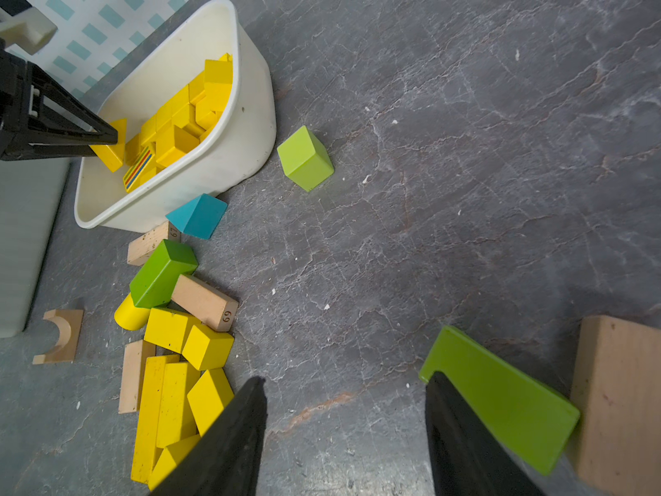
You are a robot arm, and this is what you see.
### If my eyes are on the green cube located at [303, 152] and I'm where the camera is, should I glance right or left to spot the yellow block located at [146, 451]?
left

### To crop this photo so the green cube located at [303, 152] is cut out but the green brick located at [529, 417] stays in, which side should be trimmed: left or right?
left

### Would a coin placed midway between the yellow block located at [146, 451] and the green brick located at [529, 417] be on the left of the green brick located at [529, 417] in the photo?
yes

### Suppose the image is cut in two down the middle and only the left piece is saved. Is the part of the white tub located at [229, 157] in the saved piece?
yes

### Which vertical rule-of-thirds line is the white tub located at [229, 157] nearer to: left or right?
left

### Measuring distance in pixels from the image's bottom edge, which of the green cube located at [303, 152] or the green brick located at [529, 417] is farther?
the green cube

